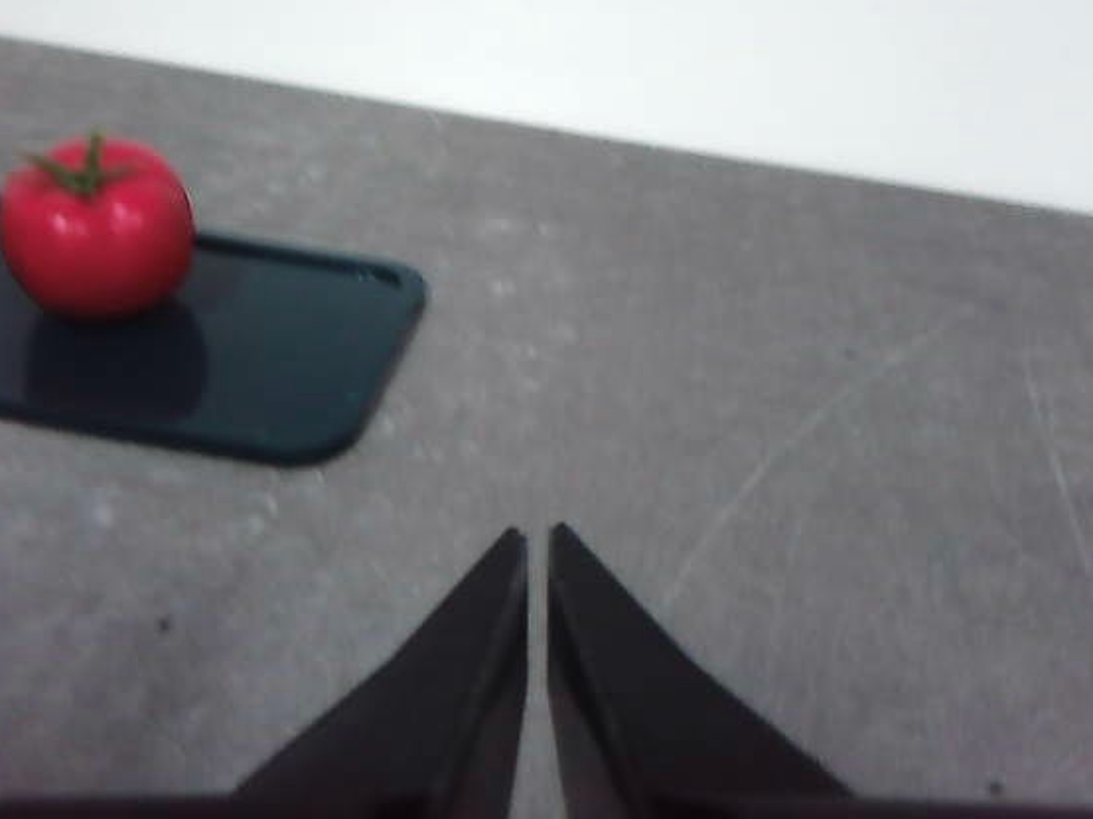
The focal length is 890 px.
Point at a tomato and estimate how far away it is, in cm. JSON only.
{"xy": [97, 229], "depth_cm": 36.2}
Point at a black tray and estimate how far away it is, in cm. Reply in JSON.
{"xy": [279, 366], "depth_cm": 38.5}
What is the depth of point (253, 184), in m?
0.546
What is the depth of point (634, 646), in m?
0.088
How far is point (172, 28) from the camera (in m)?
0.714
